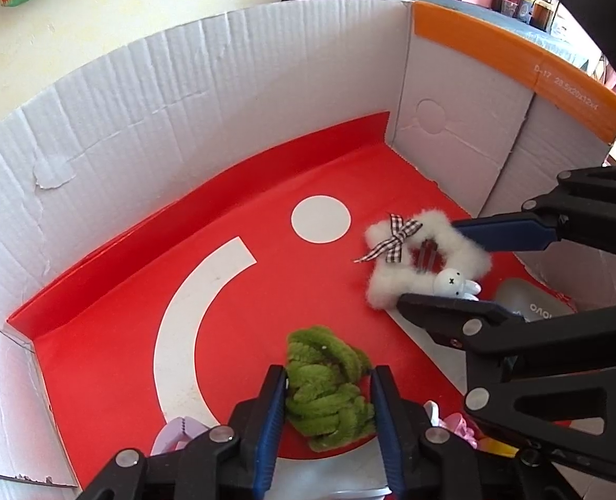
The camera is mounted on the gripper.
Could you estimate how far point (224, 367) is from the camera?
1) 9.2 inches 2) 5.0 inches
2
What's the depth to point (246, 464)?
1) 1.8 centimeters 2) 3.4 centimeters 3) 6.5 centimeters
3
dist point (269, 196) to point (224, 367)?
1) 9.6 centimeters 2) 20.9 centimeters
1
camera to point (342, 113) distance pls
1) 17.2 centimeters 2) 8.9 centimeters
1
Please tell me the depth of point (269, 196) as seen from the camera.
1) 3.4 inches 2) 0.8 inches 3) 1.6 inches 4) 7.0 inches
4
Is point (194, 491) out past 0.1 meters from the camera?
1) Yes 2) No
2
